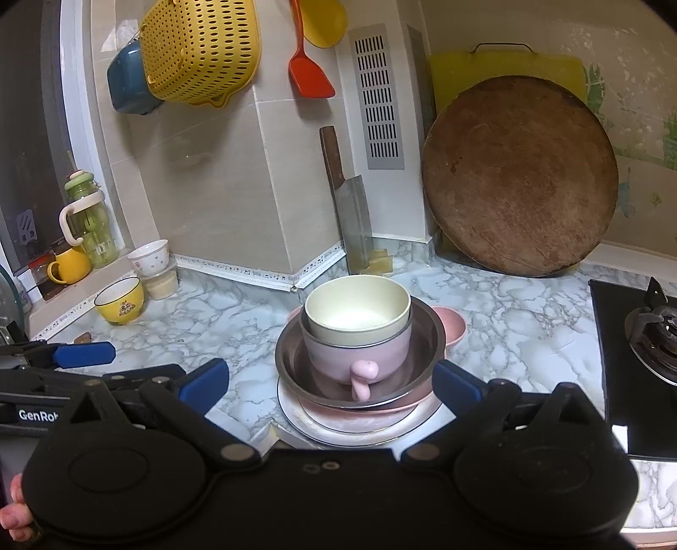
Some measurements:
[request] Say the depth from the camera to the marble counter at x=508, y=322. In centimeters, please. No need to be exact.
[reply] Maybe 44 cm.
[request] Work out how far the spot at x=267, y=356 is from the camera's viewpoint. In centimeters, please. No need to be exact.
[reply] Depth: 47 cm.
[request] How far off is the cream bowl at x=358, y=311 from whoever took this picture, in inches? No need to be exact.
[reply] Looks like 15 in.
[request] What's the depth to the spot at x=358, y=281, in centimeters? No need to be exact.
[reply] Estimated at 38 cm.
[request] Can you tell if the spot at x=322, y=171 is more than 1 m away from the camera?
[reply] No.
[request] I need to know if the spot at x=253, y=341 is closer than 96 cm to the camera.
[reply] Yes.
